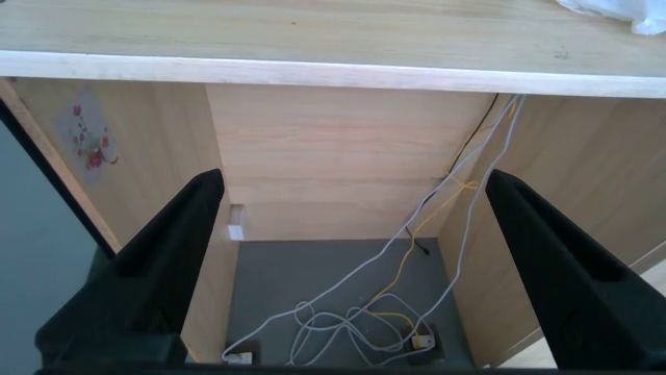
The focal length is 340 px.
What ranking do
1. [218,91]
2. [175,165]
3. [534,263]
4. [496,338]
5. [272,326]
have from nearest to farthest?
1. [534,263]
2. [175,165]
3. [218,91]
4. [496,338]
5. [272,326]

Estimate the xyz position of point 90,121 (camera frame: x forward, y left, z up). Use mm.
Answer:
(356, 249, 73)

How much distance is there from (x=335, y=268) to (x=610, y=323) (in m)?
1.175

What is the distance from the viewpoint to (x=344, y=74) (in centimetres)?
21.1

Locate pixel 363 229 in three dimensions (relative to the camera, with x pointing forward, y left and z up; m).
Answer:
(1.263, -0.109, -0.135)

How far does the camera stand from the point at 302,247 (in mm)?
1264

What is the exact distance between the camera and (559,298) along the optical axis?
0.094 meters

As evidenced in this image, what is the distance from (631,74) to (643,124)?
1.527ft

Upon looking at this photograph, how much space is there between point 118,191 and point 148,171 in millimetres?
94

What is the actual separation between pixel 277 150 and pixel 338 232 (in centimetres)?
43.7

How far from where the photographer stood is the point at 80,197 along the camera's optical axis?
1.131 feet

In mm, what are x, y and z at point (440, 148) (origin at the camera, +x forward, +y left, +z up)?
(996, -305, 125)

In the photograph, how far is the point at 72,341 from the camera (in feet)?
0.222

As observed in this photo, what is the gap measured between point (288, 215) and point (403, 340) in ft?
1.771

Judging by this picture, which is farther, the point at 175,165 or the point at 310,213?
the point at 310,213

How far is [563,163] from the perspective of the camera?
735mm

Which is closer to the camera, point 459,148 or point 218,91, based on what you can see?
point 218,91

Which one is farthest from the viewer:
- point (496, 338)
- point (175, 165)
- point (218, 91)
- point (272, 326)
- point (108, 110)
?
point (272, 326)

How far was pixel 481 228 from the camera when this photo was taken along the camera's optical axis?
103.3 cm

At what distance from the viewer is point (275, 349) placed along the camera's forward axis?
3.452 feet

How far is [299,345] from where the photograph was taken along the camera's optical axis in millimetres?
1066

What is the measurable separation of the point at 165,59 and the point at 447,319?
1.178 metres

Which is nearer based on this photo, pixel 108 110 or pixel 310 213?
pixel 108 110
